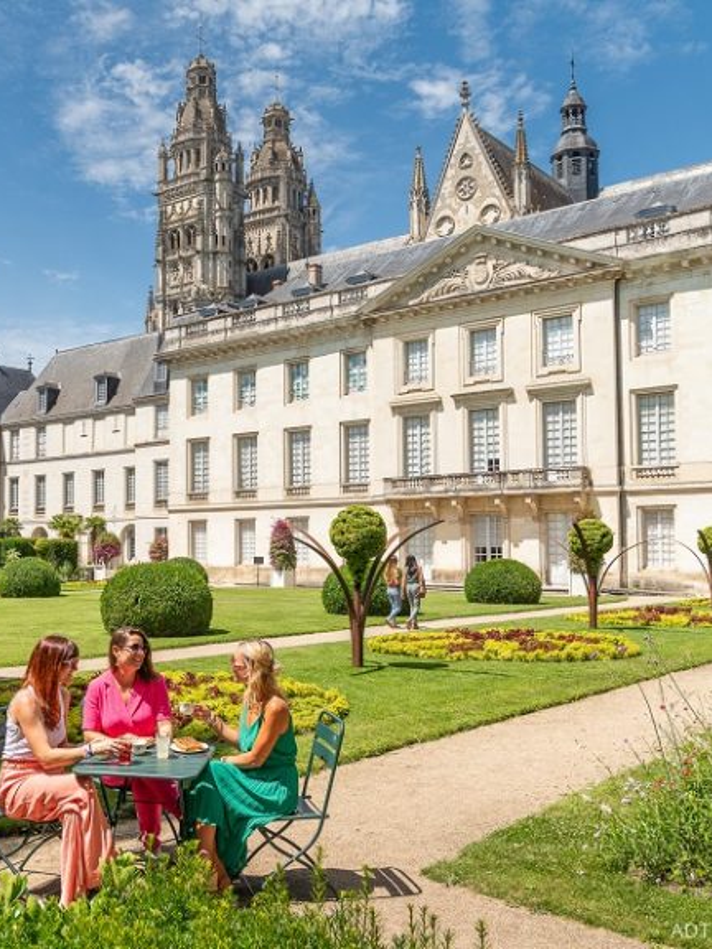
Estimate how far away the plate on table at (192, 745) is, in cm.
492.6
